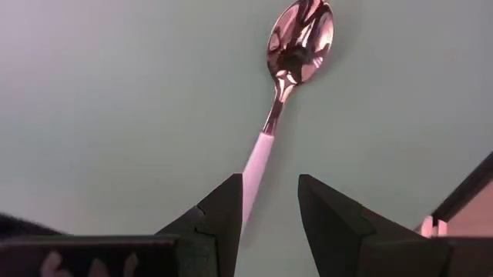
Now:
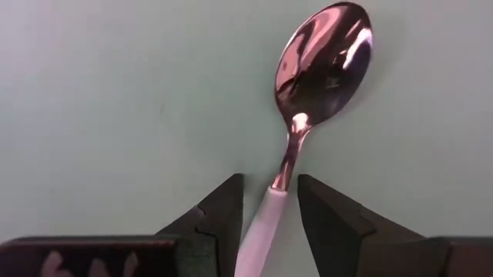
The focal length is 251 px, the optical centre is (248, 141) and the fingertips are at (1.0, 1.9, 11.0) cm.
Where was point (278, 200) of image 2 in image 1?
[268, 142]
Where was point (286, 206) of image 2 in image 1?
[274, 148]
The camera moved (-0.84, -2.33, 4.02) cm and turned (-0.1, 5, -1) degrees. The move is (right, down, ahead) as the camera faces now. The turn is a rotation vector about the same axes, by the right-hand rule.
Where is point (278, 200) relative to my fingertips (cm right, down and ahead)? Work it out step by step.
Same point in image 1: (268, 142)
Lens distortion: small
Corrected for the turn = (268, 142) rotated by (0.1, -5, 1) degrees = (246, 142)
Parallax in y = 142 − 200 = -58 px
Pixels from centre = 142 − 141 = 1 px
Depth = (focal length × move down − pixels from centre × move ahead) ÷ parallax = (251 × (-2.33) − 1 × 4.02) ÷ (-58) = (-584.83 − 4.02) ÷ (-58) = -588.85 ÷ (-58) = 10.2 cm
Right of the camera = (x − centre x) × depth ÷ focal length = (278 − 248) × 10.2 ÷ 251 = 1.2 cm
Down from the camera = (y − centre y) × depth ÷ focal length = (200 − 141) × 10.2 ÷ 251 = 2.4 cm
From the fingertips = (right, down, depth) − fingertips = (1.2, 2.4, 10.2) − (1.0, 1.9, 11.0) = (0.2, 0.5, -0.8) cm
Would the fingertips close on that exact spot? yes
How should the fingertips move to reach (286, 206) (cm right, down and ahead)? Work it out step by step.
Same point in image 1: (274, 148)
Lens distortion: small
Corrected for the turn = (274, 148) rotated by (0.1, -5, 1) degrees = (252, 148)
Parallax in y = 148 − 206 = -58 px
Pixels from centre = 148 − 141 = 7 px
Depth = (focal length × move down − pixels from centre × move ahead) ÷ parallax = (251 × (-2.33) − 7 × 4.02) ÷ (-58) = (-584.83 − 28.14) ÷ (-58) = -612.97 ÷ (-58) = 10.6 cm
Right of the camera = (x − centre x) × depth ÷ focal length = (286 − 248) × 10.6 ÷ 251 = 1.6 cm
Down from the camera = (y − centre y) × depth ÷ focal length = (206 − 141) × 10.6 ÷ 251 = 2.7 cm
From the fingertips = (right, down, depth) − fingertips = (1.6, 2.7, 10.6) − (1.0, 1.9, 11.0) = (0.6, 0.8, -0.4) cm
Would the fingertips close on that exact spot? yes
